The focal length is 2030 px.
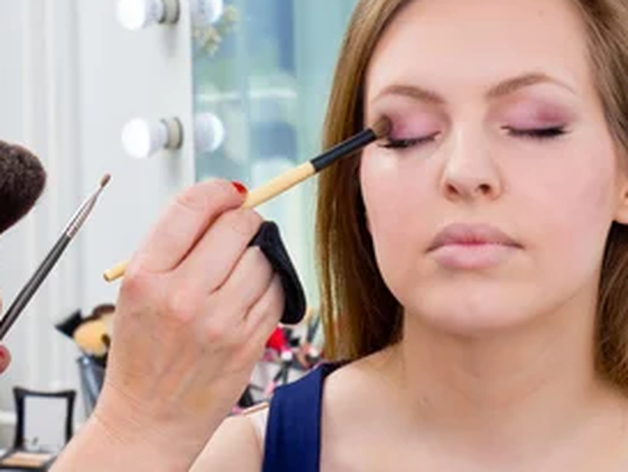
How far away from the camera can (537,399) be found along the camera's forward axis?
4.10 feet

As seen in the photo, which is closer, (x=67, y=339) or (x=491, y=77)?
(x=491, y=77)

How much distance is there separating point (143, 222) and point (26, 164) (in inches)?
57.9

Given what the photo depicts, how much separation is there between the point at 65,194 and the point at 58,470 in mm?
1817

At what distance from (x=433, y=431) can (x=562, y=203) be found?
17 cm

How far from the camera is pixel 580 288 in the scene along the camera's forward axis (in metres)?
1.25

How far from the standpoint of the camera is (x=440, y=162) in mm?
1197

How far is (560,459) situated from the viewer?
1241 mm

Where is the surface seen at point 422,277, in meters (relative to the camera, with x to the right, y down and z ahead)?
(0.06, 0.02, 1.20)

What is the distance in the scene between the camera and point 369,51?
4.16 ft

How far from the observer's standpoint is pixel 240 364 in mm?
1040

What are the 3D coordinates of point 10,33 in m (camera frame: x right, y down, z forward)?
(-0.44, -0.29, 2.89)

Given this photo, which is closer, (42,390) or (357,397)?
(357,397)

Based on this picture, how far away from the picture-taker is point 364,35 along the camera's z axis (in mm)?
1270

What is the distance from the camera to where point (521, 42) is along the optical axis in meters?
1.22

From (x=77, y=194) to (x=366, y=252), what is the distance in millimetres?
1539

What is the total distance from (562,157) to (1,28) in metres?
1.83

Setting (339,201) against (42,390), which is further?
(42,390)

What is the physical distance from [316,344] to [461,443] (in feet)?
3.09

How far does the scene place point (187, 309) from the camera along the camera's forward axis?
3.33 feet

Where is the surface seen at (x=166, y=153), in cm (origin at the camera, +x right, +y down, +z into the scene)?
(-19, -11, 263)
